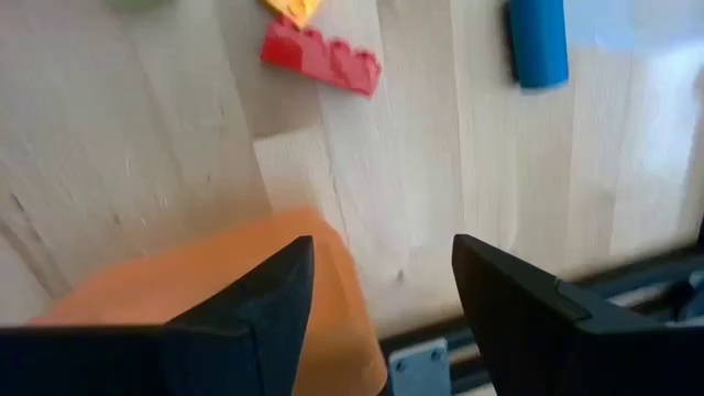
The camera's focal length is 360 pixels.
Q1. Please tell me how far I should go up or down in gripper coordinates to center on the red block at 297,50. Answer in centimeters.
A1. Up by 6cm

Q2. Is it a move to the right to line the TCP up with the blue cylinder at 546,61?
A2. Yes

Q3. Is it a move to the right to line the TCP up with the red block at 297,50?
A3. No

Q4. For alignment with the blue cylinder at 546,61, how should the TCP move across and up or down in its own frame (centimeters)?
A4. Right by 11cm, up by 6cm

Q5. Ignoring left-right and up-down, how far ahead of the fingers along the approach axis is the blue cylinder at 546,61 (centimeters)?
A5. 14cm

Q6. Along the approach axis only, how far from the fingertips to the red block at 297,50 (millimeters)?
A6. 107mm

